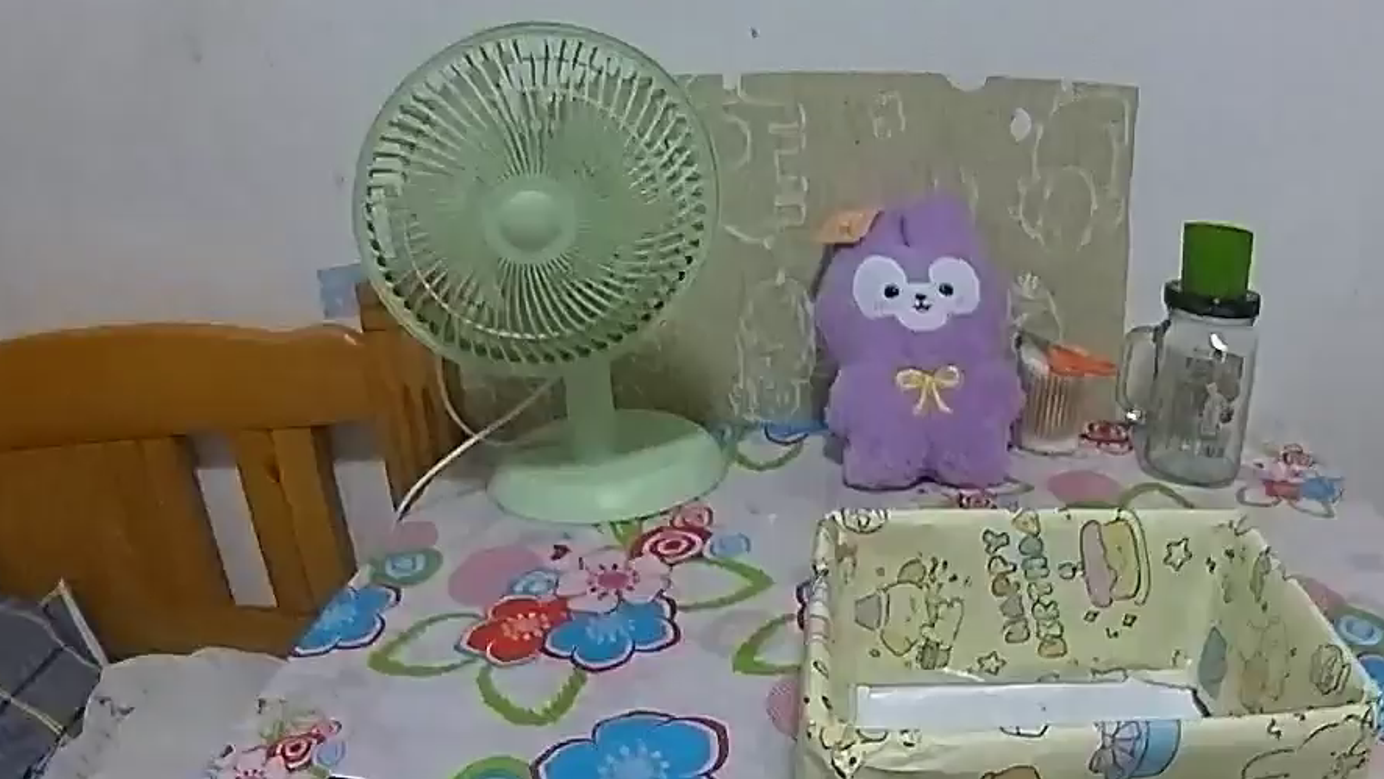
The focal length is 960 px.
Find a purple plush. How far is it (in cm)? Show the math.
Pixel: (927, 397)
Edges: (830, 355), (1013, 333)
Size in pixels = √((1013 - 830)² + (355 - 333)²) = 184 px
True size ≈ 13.3 cm
Distance from the camera = focal length × true size / size in pixels = 960 × 13.3 / 184 = 69.4 cm
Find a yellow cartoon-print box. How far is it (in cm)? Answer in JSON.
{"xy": [1188, 608], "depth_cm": 41.4}
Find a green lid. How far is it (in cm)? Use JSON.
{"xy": [1214, 248], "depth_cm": 59.8}
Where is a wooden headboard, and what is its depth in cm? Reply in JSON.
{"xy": [61, 439], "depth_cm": 76.1}
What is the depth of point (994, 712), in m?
0.419
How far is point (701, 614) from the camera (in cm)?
52.5
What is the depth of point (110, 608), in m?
0.849
